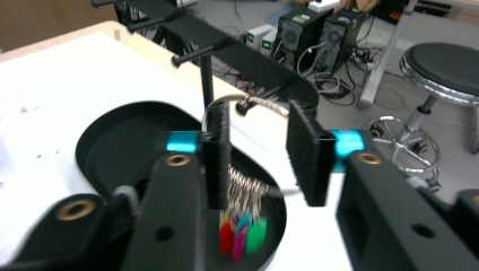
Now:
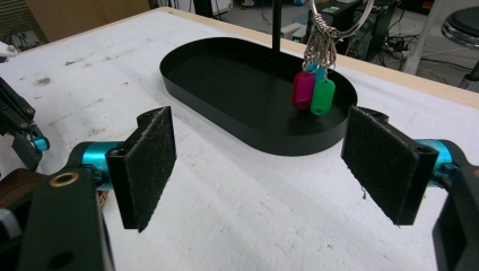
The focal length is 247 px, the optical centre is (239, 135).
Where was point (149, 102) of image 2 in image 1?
[63, 191]
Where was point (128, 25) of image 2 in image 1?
[60, 53]
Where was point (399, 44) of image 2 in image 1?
[365, 55]
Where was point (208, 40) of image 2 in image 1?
[142, 103]
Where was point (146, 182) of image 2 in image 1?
on the gripper
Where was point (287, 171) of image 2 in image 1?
out of view
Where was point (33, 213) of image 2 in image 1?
on the gripper
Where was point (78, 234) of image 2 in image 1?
on the gripper
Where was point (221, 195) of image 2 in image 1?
out of view
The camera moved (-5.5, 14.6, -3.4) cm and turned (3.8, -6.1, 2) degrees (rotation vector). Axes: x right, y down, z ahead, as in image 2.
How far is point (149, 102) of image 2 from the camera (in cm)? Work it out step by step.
Match in image 1: (63, 191)
Lens distortion: small
With the camera's turn undone = (63, 191) rotated by (-3.8, 6.1, -2) degrees = (100, 210)
Shift in y = 210 − 102 = 108 px
Pixels from centre = 210 − 135 = 75 px
Depth = (focal length × move down − pixels from centre × move ahead) / shift = (247 × 14.6 − 75 × (-3.4)) / 108 = (3606.2 − (-255)) / 108 = 3861.2 / 108 = 35.8 cm
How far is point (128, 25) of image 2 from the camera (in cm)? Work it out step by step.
Match in image 1: (60, 53)
Lens distortion: small
With the camera's turn undone = (60, 53) rotated by (-3.8, 6.1, -2) degrees = (98, 81)
Shift in y = 81 − 25 = 56 px
Pixels from centre = 81 − 135 = -54 px
Depth = (focal length × move down − pixels from centre × move ahead) / shift = (247 × 14.6 − (-54) × (-3.4)) / 56 = (3606.2 − 183.6) / 56 = 3422.6 / 56 = 61.1 cm
